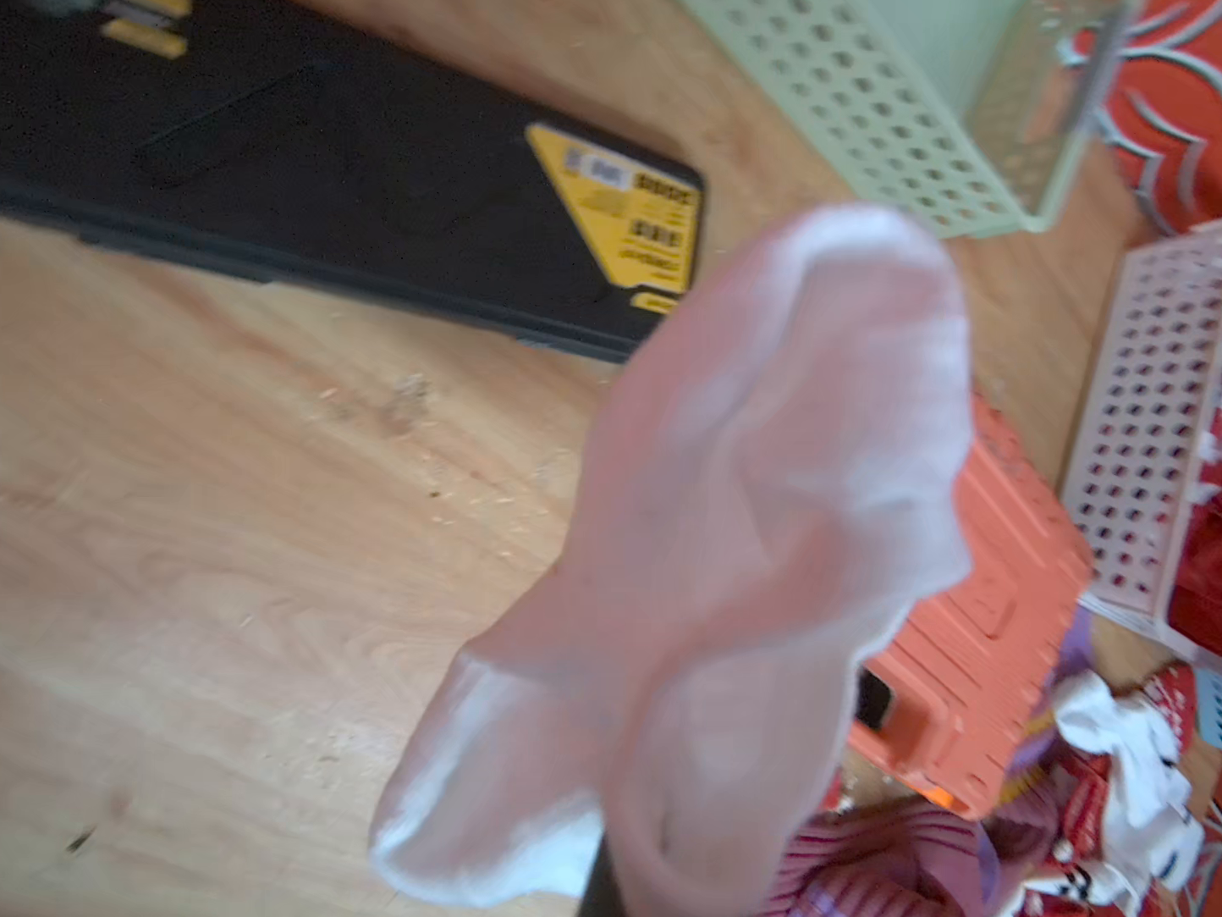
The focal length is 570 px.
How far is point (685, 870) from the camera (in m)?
0.068
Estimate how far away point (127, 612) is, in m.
0.206
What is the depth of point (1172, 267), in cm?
42.6
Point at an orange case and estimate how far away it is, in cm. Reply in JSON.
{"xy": [965, 665], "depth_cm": 32.7}
